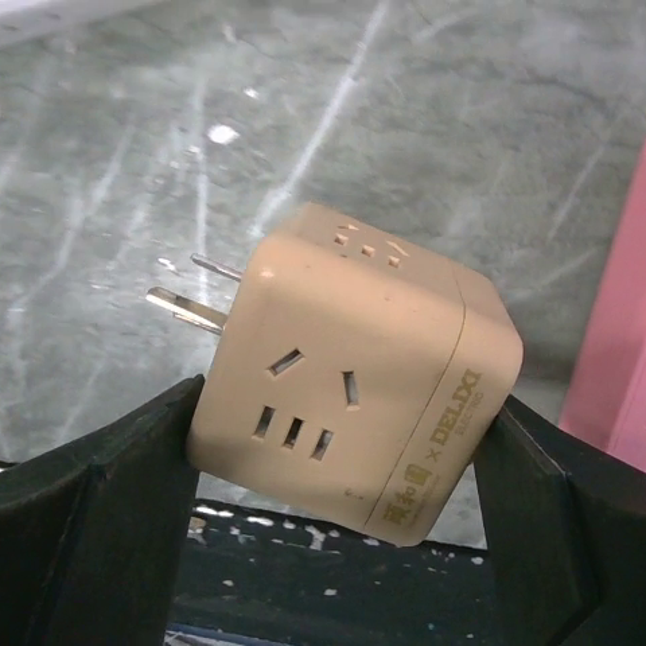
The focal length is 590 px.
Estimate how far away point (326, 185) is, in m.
0.182
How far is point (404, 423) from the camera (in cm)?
11.6
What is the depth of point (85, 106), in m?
0.180
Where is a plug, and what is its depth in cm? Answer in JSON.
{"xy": [364, 370], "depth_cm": 11.3}
